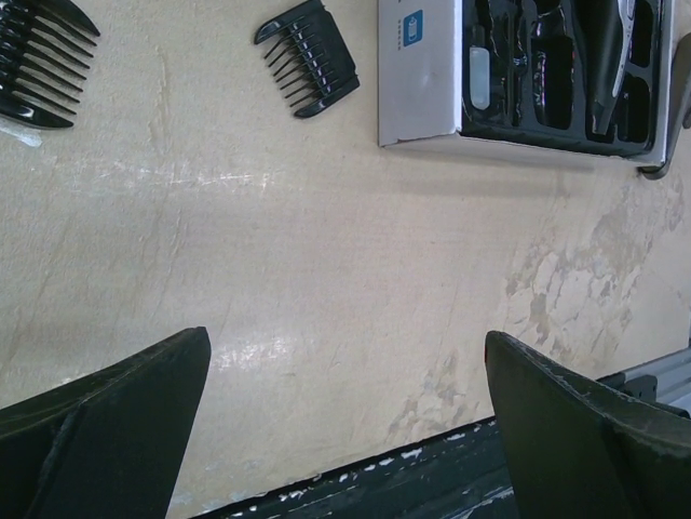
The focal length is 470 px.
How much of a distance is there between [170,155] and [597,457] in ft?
0.649

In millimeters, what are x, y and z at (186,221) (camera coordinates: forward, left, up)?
(217, 73, 18)

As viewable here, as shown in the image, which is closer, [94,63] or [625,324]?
[94,63]

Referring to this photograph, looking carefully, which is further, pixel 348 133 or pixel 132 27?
pixel 348 133

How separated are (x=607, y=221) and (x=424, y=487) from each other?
320 millimetres

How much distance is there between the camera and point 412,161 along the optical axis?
29.5 centimetres

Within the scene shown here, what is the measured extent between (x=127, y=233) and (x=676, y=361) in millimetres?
691

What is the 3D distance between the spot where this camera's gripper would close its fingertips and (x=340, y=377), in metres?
0.136

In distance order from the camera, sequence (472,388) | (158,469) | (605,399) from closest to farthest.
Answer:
(605,399) → (158,469) → (472,388)

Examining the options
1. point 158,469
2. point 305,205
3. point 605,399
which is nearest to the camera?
point 605,399

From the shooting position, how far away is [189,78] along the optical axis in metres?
0.212

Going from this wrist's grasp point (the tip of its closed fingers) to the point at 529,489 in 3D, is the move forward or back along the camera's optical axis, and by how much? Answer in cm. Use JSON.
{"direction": "back", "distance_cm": 4.3}

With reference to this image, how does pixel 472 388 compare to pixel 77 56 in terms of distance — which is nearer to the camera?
pixel 77 56

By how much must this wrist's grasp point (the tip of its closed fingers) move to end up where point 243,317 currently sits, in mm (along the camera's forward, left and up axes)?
(89, 51, -4)

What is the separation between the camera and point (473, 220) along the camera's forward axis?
0.335 meters

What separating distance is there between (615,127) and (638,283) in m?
0.254

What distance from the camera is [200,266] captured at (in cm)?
22.2

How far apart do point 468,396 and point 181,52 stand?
293 millimetres

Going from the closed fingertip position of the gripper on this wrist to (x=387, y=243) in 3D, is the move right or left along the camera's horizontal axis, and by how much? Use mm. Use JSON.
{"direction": "right", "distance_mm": 26}

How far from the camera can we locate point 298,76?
23.8 cm

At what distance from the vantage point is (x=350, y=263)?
0.897 feet

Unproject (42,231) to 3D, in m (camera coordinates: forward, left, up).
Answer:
(0.185, 0.118, 0.011)

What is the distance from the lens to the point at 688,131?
0.569m

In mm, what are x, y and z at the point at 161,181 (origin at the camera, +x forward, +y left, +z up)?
(209, 81, 35)

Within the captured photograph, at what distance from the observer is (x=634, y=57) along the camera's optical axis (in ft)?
1.226

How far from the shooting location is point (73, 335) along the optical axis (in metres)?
0.194

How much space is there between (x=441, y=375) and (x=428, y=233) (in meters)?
0.104
